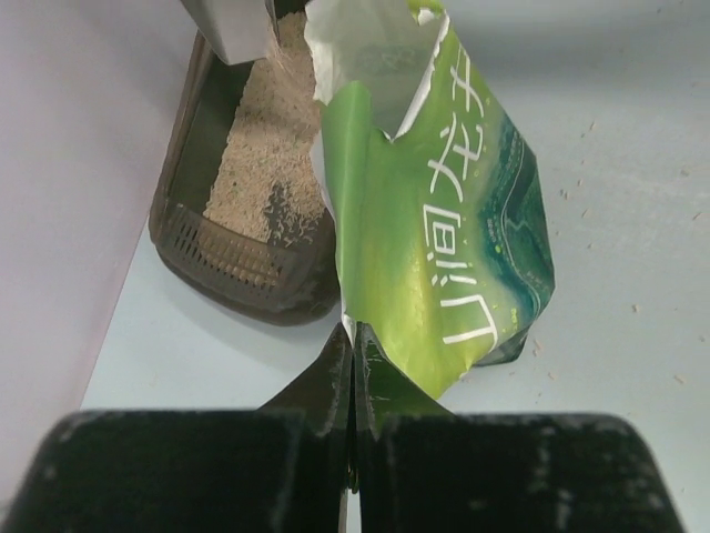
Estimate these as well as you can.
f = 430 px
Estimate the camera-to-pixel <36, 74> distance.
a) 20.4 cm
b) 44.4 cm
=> b
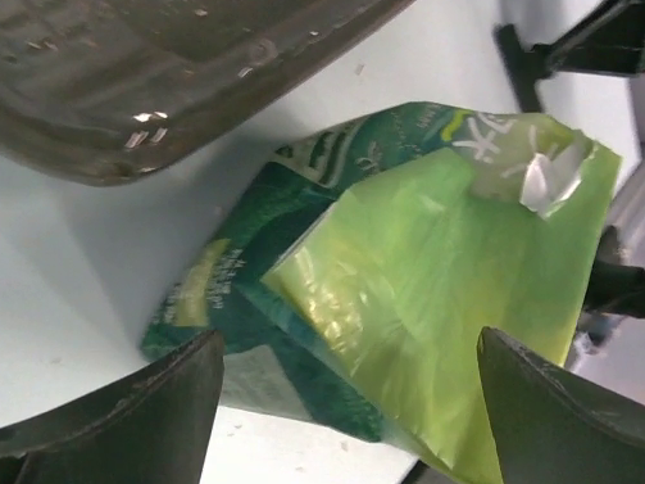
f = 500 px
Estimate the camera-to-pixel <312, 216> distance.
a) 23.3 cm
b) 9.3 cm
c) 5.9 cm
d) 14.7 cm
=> a
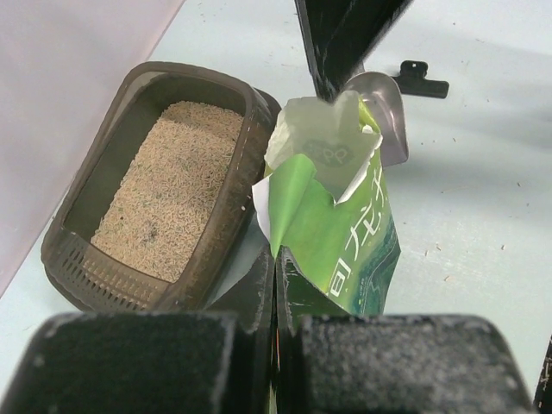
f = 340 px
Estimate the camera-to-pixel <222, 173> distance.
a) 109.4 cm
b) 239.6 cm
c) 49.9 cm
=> c
